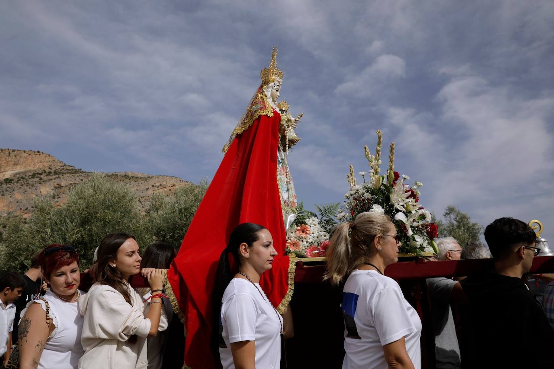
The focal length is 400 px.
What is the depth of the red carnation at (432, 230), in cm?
349.8
